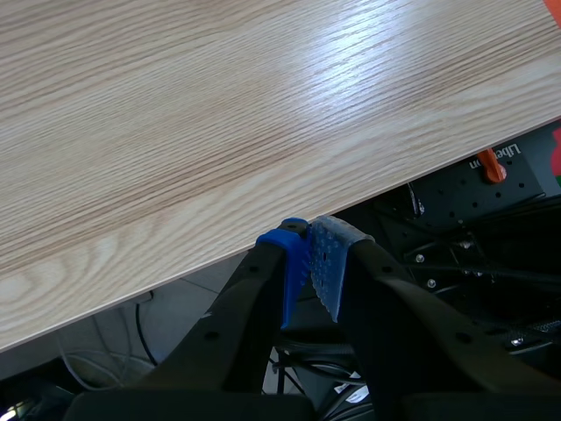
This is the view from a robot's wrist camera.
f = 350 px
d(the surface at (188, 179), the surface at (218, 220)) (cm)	2.9
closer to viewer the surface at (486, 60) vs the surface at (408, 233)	surface at (486, 60)
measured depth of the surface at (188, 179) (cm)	18.9
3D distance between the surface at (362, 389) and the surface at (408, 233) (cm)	17.5
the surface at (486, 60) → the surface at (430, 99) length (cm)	4.0
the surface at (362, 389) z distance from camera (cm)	35.4
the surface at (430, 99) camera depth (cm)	19.1
